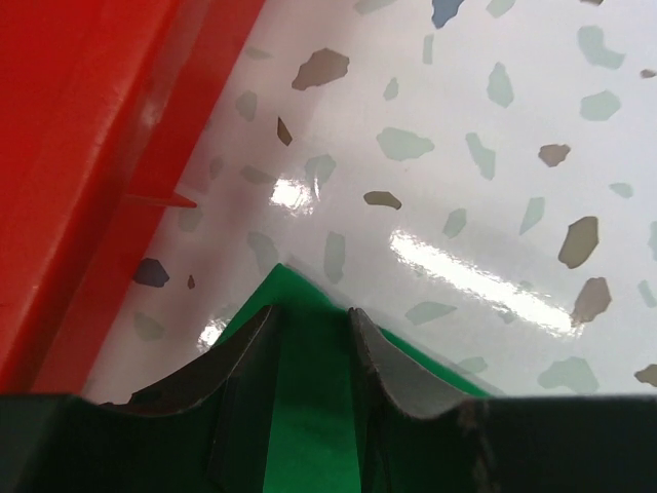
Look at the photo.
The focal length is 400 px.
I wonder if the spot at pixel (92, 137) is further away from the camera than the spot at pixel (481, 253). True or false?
False
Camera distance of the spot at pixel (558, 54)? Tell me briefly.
0.145 meters or so.
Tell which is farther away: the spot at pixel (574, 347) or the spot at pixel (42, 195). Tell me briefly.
the spot at pixel (574, 347)
